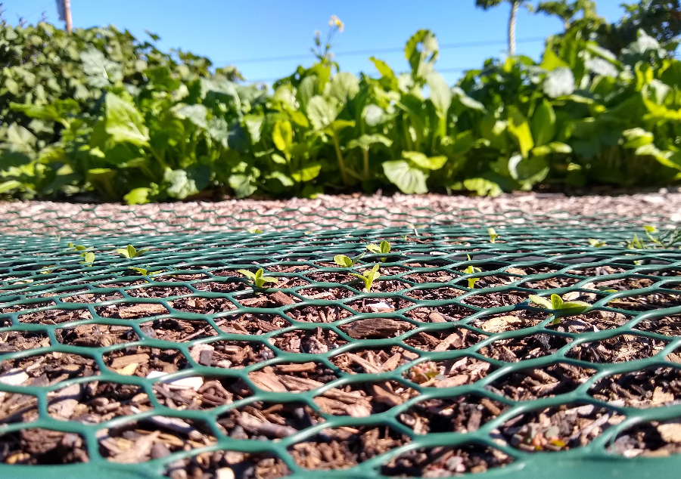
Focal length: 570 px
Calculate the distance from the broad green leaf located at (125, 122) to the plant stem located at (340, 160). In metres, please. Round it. 0.5
